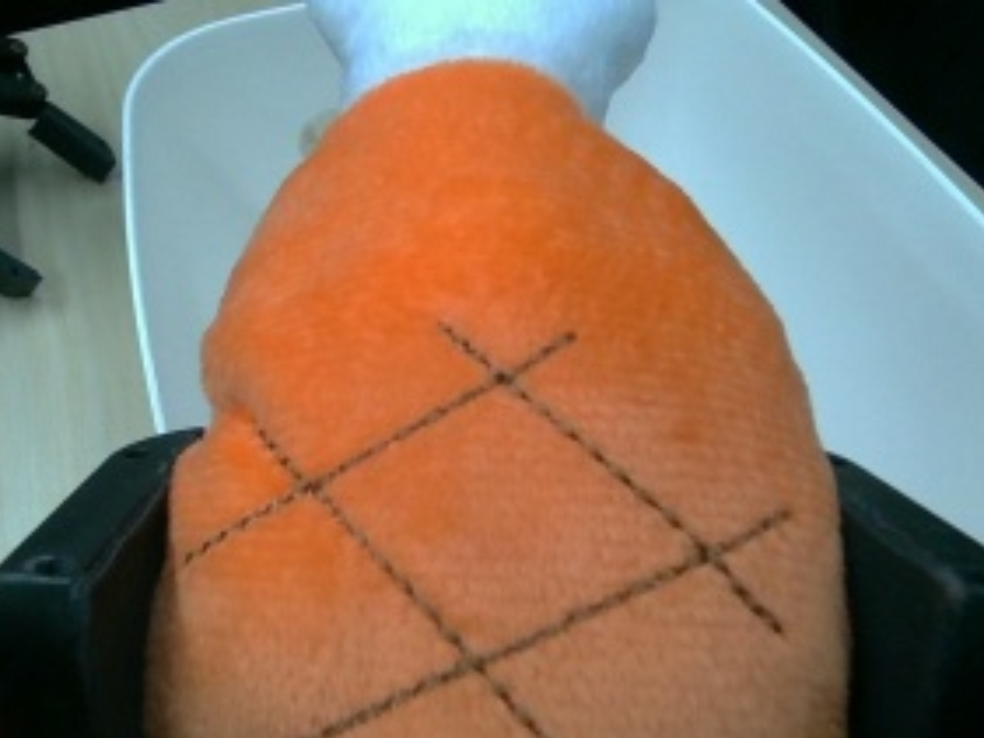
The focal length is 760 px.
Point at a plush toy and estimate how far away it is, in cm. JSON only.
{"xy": [495, 638], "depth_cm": 6.0}
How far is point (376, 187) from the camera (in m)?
0.075
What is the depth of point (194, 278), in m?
0.242
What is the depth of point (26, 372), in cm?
34.2
